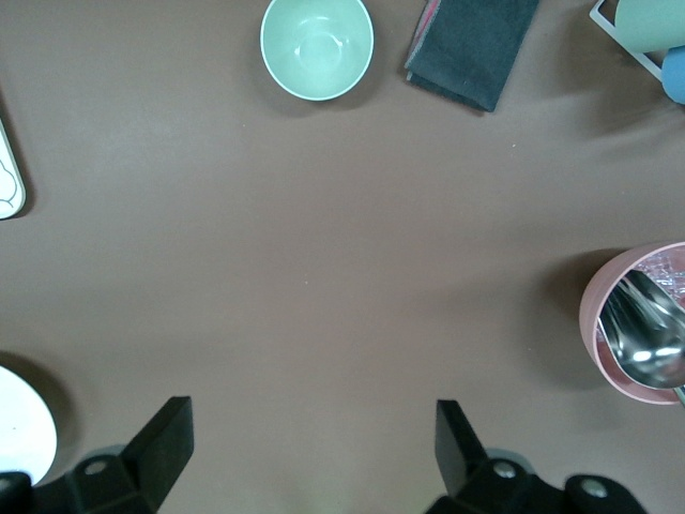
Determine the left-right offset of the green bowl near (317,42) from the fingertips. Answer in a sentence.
The arm's lateral step to align the jaws with the green bowl near (317,42) is 1.8 cm to the left.
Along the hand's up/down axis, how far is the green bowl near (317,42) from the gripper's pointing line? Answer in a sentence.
The gripper's vertical error to the green bowl near (317,42), expressed in its own frame, is 27.2 cm up.
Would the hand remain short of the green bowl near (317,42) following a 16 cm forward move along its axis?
Yes.
